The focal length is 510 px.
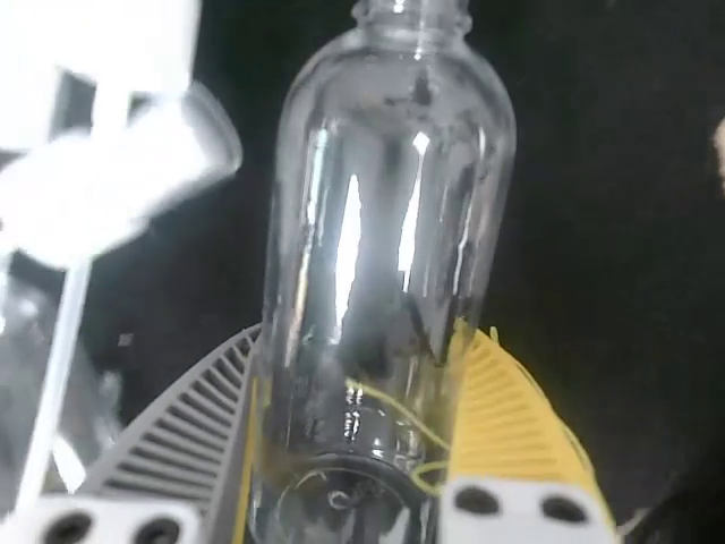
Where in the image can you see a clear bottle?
(385, 205)

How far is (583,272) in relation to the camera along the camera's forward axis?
4.99 inches

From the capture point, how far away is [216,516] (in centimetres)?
10.0

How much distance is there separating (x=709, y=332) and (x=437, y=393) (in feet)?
0.228

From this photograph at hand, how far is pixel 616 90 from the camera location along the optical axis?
0.118 meters

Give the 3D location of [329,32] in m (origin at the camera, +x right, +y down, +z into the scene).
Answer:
(-0.004, -0.053, 0.117)

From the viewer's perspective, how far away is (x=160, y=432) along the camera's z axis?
0.117 metres

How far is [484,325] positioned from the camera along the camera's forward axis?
13.0 cm

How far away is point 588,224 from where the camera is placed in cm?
12.4

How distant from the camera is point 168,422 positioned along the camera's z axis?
12.0 cm

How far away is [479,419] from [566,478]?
0.023 metres

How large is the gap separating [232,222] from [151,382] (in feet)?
0.158

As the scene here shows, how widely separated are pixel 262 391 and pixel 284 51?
8.4cm

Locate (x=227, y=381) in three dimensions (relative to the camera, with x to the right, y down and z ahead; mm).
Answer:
(-32, 30, 135)

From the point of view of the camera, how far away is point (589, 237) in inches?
4.92
